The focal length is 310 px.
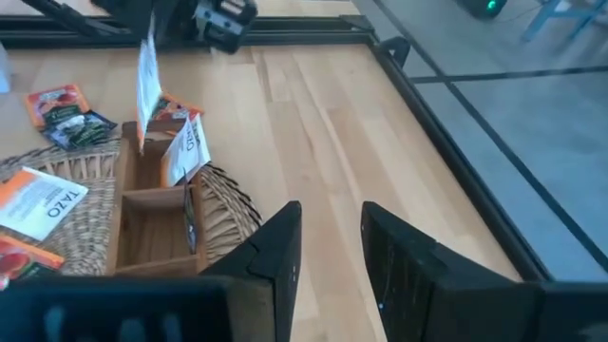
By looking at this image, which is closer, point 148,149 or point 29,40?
point 148,149

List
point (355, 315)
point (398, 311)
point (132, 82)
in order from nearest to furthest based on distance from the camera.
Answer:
point (398, 311), point (355, 315), point (132, 82)

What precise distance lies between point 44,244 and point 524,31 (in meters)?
3.611

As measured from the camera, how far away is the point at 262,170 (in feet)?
1.318

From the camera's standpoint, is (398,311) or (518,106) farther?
(518,106)

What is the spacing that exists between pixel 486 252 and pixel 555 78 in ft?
9.062

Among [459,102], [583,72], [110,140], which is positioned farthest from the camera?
[583,72]

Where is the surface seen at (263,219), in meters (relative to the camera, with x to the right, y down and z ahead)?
(-0.046, 0.056, 0.357)

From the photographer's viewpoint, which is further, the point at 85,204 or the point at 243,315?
the point at 85,204

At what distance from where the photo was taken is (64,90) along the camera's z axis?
441mm

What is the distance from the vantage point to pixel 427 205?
39.9 cm

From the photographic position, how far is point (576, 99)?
2221 mm

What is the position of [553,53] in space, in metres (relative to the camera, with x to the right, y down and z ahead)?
(2.101, -0.987, 2.584)

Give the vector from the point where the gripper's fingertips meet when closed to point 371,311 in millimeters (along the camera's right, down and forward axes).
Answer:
(58, 122, 201)

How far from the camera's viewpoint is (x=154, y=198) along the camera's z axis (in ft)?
0.993

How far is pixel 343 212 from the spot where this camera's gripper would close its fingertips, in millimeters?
273

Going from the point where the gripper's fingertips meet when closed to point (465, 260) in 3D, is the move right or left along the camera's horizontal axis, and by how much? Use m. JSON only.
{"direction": "right", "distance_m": 0.025}

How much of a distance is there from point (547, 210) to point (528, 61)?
1.511 meters

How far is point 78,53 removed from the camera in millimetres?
502

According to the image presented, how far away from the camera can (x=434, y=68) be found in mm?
2246

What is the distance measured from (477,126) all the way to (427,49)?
32.54 inches

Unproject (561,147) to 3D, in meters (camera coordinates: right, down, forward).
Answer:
(1.572, -0.142, 1.869)

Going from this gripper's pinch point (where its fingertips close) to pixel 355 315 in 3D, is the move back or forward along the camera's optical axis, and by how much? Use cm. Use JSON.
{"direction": "forward", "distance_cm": 19.7}

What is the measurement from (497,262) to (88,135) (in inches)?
20.68

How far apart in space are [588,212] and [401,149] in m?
1.750

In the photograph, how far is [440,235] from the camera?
1.227 feet

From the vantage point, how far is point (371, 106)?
0.511 metres
